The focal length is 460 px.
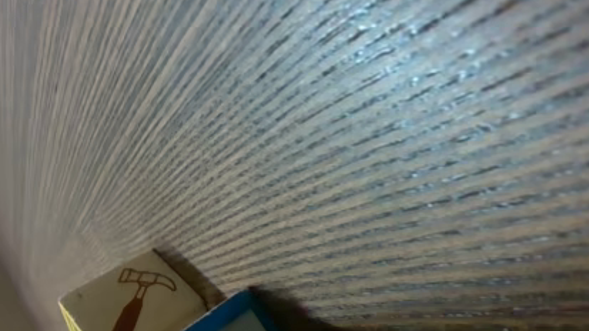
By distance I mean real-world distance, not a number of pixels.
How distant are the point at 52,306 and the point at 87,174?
318 millimetres

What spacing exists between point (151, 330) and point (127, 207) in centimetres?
4.3

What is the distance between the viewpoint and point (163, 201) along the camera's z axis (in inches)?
4.85

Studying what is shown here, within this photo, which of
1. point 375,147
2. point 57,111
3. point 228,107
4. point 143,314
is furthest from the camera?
point 57,111

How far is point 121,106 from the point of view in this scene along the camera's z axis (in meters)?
0.118

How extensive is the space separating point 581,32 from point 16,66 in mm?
189

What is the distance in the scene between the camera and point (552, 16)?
4.1cm

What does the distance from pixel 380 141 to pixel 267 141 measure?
0.024 metres

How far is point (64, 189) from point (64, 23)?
93mm

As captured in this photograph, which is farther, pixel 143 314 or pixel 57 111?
pixel 57 111

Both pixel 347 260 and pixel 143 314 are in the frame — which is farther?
pixel 143 314

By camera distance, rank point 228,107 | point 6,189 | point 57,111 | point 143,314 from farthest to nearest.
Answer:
1. point 6,189
2. point 57,111
3. point 143,314
4. point 228,107

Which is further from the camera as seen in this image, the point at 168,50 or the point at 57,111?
the point at 57,111

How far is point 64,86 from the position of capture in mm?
145

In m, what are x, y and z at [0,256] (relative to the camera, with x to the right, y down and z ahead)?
(-0.384, 0.119, 0.603)

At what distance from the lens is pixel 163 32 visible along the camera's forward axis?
90 millimetres

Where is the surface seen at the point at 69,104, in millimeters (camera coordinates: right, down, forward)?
(-71, -19, 148)

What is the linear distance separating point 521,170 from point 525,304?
18mm

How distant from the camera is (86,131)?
5.77 inches

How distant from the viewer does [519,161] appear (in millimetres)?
49

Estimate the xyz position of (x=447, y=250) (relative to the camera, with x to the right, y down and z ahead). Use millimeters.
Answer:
(20, 11, 60)

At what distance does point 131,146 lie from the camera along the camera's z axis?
0.123 metres

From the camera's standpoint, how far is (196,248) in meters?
0.120
